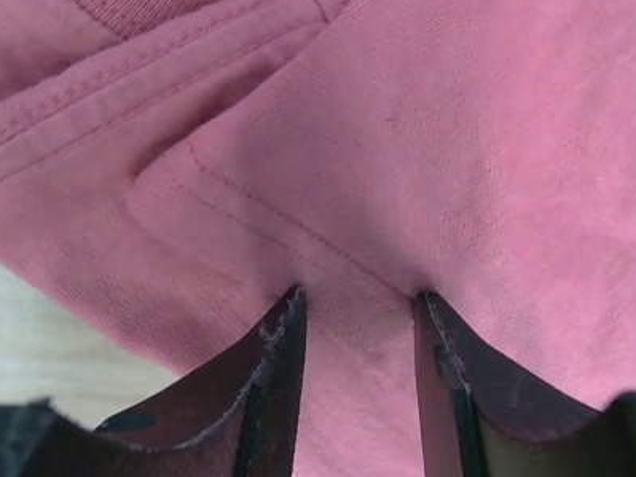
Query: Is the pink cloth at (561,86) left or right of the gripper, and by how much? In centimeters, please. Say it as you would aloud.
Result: Five centimetres right
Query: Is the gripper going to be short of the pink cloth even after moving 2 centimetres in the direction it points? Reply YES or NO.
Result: YES
